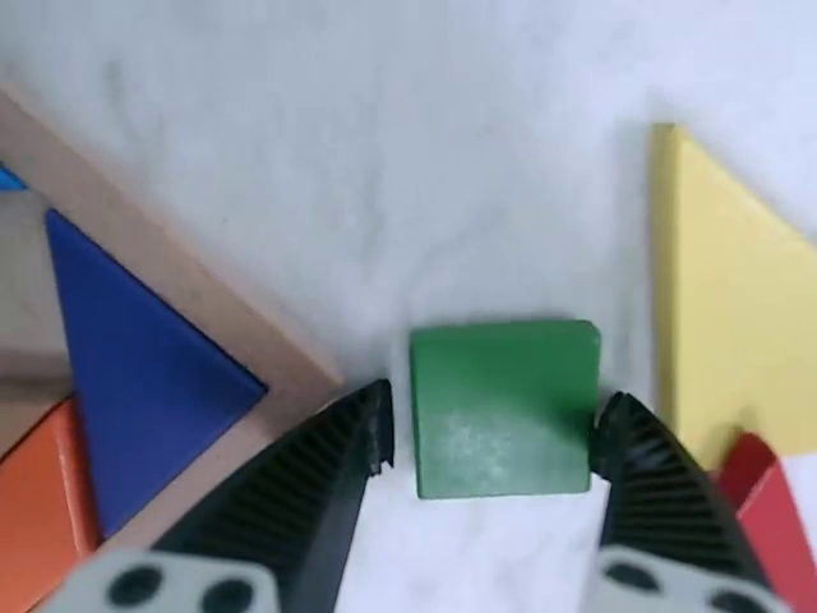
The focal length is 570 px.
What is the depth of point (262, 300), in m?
0.109
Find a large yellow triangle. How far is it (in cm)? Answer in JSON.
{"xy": [735, 273], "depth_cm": 10.5}
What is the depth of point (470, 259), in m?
0.108
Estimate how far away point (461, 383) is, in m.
0.108
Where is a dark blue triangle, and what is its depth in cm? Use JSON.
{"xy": [160, 392], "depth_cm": 10.7}
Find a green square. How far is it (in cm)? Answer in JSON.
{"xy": [503, 392], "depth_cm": 10.9}
